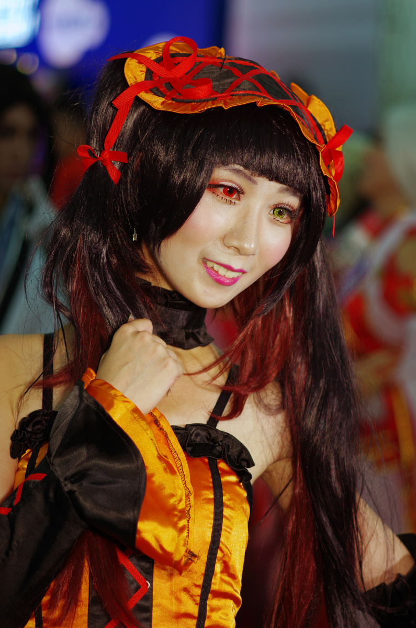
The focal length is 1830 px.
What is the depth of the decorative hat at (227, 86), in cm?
180.0
